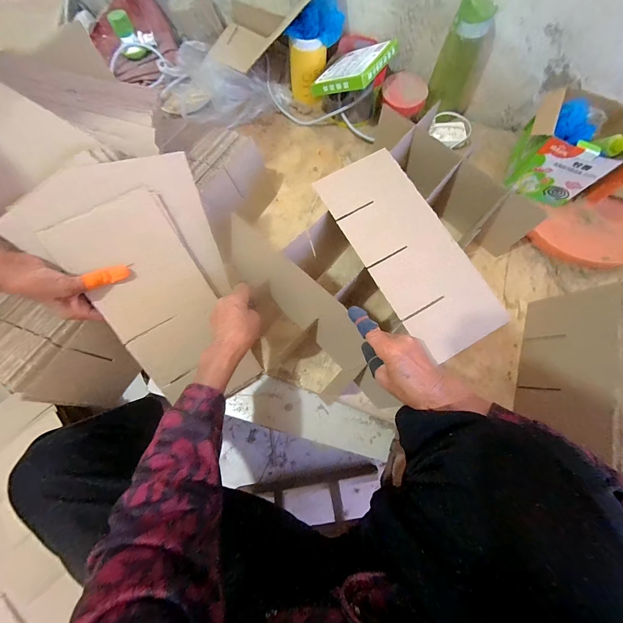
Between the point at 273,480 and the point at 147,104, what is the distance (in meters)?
0.827

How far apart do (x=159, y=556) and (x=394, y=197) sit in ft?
1.781

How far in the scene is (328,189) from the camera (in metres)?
0.499

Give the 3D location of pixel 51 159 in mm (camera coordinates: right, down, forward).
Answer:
(-362, -212, 404)

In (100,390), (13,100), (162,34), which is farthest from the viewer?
(162,34)

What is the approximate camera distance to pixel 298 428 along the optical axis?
57.1cm

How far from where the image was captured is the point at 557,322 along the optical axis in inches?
20.67

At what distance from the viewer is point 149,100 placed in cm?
47.0

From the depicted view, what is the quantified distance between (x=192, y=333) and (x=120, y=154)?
28.5 centimetres

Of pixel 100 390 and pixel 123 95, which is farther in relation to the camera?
pixel 100 390

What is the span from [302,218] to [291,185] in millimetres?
104

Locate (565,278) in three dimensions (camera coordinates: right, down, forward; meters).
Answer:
(0.538, -0.070, 0.615)

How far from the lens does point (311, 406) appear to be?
0.579 metres

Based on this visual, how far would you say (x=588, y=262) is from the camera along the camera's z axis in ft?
1.965

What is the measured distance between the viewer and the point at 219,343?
389 millimetres

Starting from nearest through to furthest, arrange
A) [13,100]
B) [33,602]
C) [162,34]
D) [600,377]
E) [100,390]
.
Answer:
[13,100], [600,377], [100,390], [33,602], [162,34]

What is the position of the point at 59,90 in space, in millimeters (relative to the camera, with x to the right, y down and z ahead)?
(-355, -311, 409)

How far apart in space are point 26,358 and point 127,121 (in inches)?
15.76

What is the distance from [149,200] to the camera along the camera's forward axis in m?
0.417

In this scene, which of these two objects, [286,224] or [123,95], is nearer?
[123,95]

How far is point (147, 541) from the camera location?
25.6 centimetres

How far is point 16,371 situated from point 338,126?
0.824m

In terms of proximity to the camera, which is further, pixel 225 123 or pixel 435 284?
pixel 225 123
